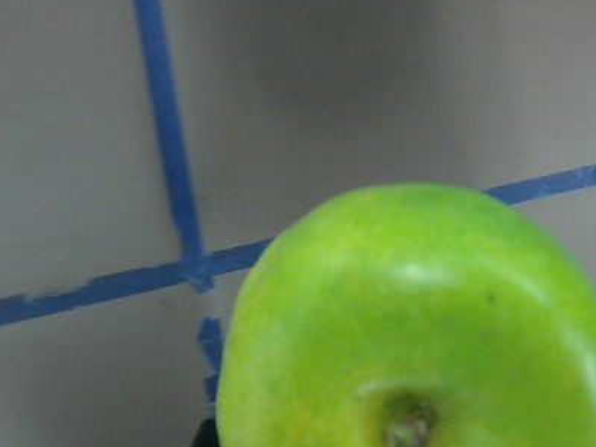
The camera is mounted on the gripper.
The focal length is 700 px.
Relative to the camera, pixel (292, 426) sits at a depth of 124mm.
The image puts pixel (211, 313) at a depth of 297mm.
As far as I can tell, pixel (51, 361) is 284mm from the camera.
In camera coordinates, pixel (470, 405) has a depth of 120mm.
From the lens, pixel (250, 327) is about 132mm away.
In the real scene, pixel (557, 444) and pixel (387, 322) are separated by 36mm, point to point.
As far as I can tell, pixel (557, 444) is 119mm from the camera.
